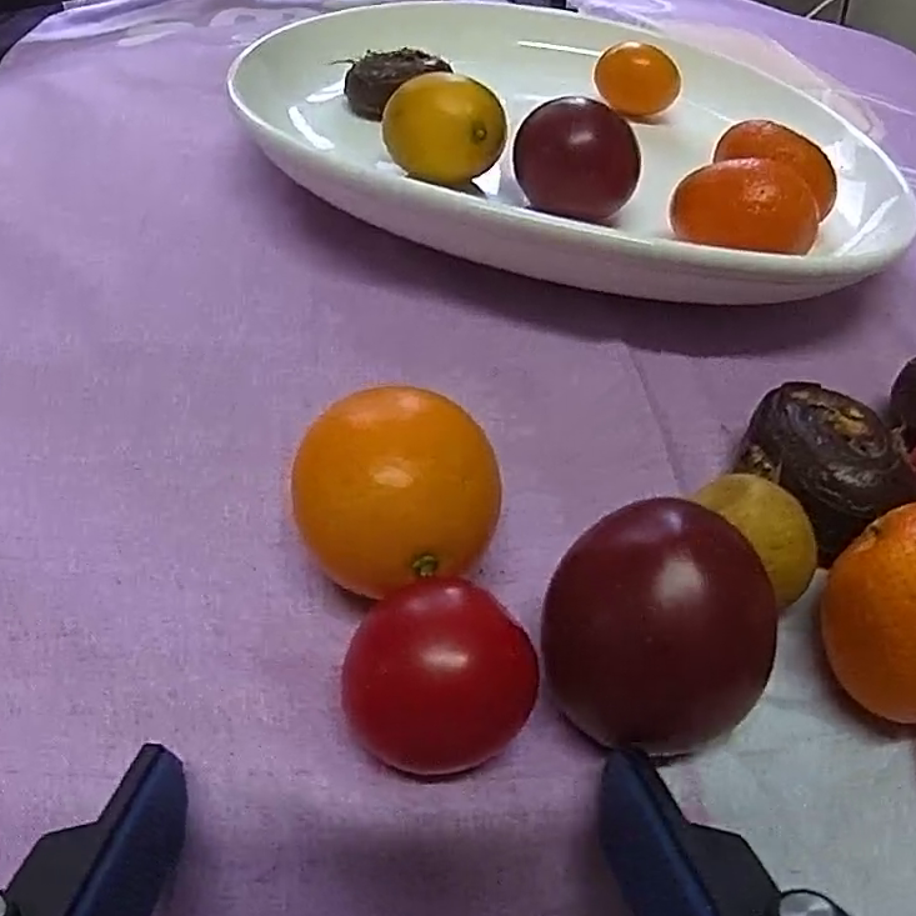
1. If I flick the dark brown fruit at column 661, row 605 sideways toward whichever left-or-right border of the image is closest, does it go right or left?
Right
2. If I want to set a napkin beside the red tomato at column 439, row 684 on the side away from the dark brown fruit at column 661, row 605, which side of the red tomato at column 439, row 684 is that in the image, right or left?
Left
